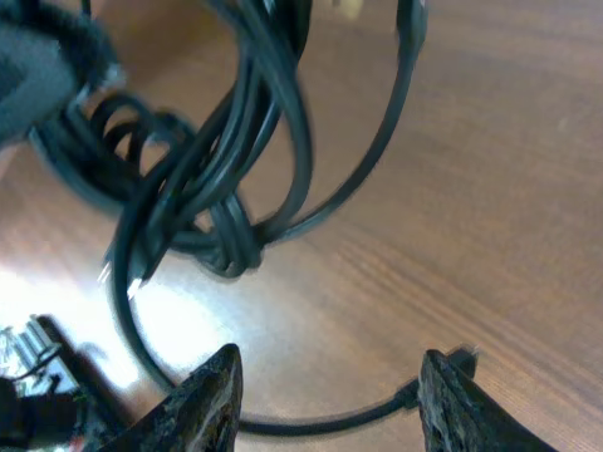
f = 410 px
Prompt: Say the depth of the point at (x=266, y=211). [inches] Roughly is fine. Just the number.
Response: 20

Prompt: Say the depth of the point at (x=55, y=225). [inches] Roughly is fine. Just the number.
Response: 29

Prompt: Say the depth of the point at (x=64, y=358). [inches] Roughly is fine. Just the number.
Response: 24

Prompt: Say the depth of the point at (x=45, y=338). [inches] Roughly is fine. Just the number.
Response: 25

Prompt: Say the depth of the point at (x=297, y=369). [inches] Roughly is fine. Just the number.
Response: 17

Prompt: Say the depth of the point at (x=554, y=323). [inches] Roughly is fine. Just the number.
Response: 13

